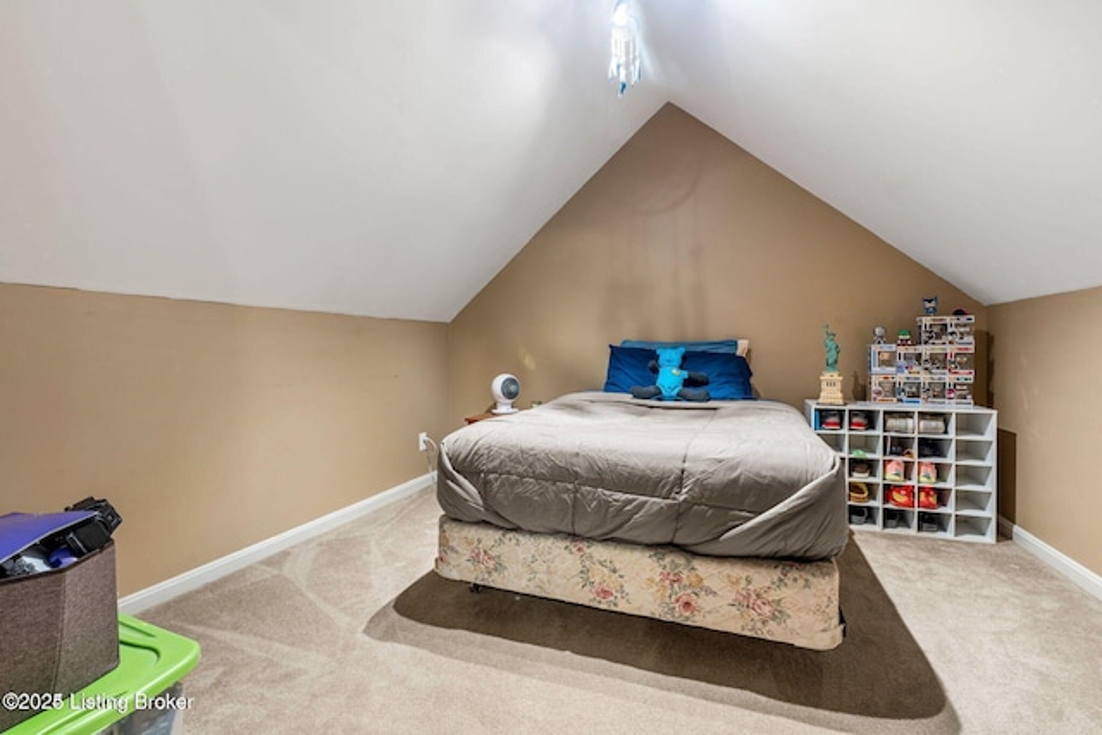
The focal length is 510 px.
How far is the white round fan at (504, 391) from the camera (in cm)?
375.6
